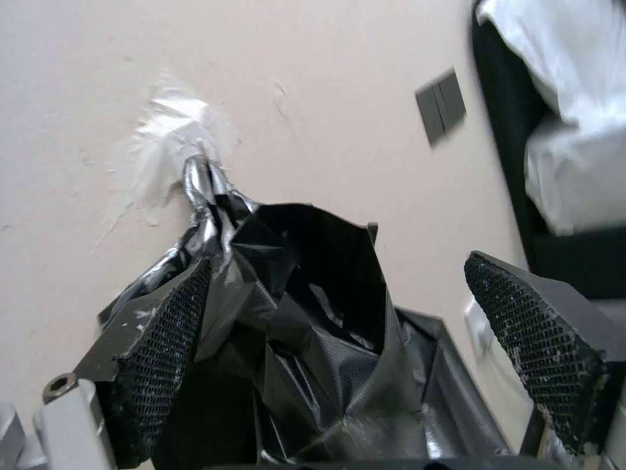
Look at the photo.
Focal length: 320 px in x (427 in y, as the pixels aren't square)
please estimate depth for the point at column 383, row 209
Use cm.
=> 59.4 centimetres.
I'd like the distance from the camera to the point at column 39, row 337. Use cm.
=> 29.4 centimetres.
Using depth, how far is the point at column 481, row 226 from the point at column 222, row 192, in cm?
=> 70.8 centimetres.
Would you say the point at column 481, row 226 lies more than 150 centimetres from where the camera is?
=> No.
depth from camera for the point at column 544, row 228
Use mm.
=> 1076 millimetres.
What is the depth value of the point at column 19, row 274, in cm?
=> 29.1 centimetres.
